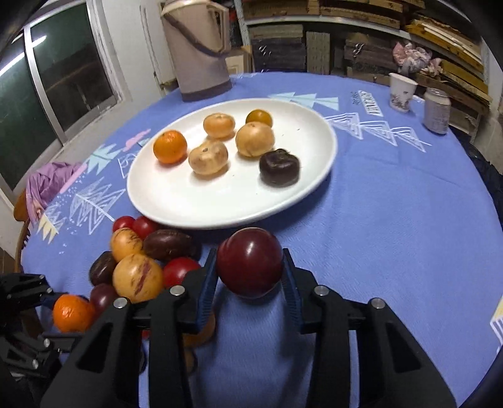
Considering the gripper fingers open to 2 cm, is the dark red plum narrow enough to fit between them?
(A) No
(B) Yes
=> (A)
In the image, should the dark red plum move up or down to reach the plate at (x=314, y=176)?
(A) up
(B) down
=> (A)
If the dark red plum is the reference, is the plate at (x=314, y=176) closer to the camera or farther away?
(A) farther
(B) closer
=> (A)
